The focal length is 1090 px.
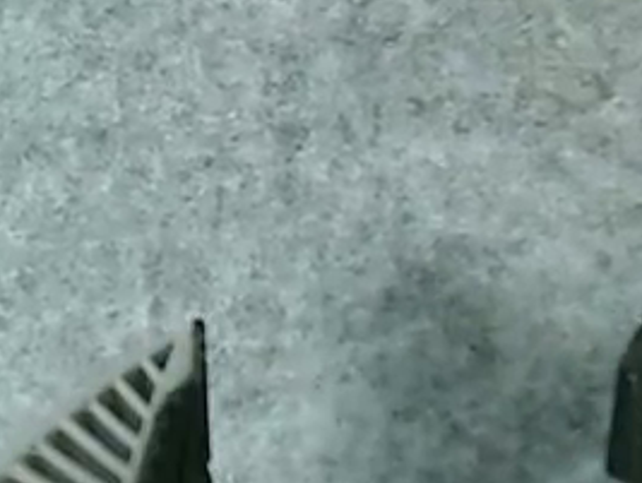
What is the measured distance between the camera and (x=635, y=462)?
0.337 ft

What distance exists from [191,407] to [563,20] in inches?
3.21

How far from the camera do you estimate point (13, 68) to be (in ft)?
0.582

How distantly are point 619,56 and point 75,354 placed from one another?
0.297 feet

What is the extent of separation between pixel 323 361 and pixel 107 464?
58 mm

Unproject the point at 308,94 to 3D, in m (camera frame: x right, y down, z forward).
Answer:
(-0.002, -0.022, 0.165)

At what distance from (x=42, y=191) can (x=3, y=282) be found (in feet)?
0.050

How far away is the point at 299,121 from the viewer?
0.164 metres

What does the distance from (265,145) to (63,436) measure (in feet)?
0.229

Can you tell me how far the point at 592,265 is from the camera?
0.151m

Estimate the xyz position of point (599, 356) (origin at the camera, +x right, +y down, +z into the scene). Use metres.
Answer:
(0.037, 0.015, 0.148)

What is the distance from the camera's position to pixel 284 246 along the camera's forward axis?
16.0cm

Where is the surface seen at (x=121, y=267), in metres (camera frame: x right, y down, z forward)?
(-0.030, 0.004, 0.165)

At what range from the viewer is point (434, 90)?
0.161 metres

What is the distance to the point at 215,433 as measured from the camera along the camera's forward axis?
15.7 centimetres

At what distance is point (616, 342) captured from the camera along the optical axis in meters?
0.148

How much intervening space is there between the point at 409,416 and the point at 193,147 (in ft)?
0.170

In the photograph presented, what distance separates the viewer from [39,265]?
0.553 feet
